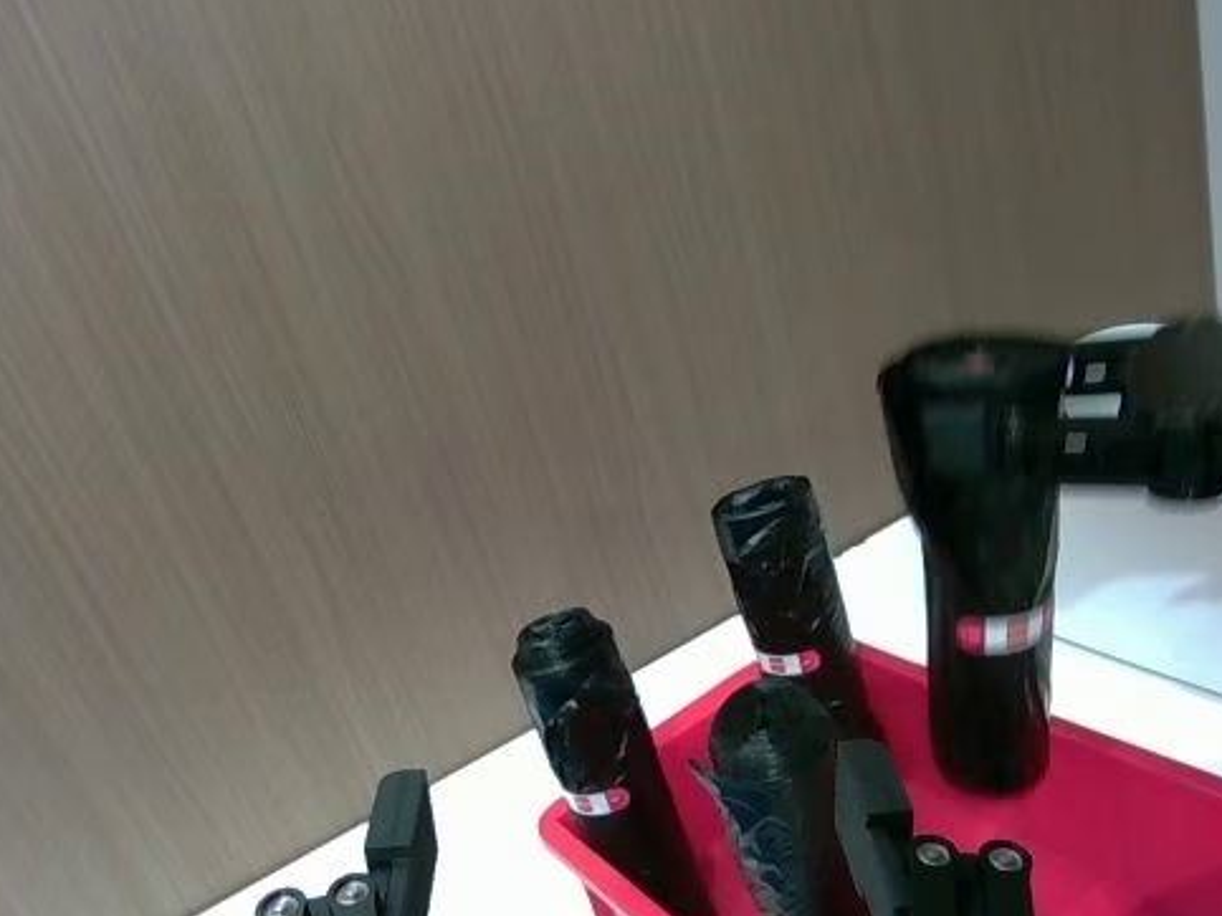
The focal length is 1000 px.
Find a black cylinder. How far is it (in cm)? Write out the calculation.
Location: (570, 666)
Edges: (567, 796), (660, 762)
Size in the image = sqrt((660 - 567)^2 + (796 - 762)^2) = 99 px
Real size: about 4.0 cm
Distance from the camera = focal length * real size / size in the image = 1000 * 4.0 / 99 = 40.4 cm
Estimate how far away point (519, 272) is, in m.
0.568
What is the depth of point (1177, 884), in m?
0.364
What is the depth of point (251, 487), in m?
0.523
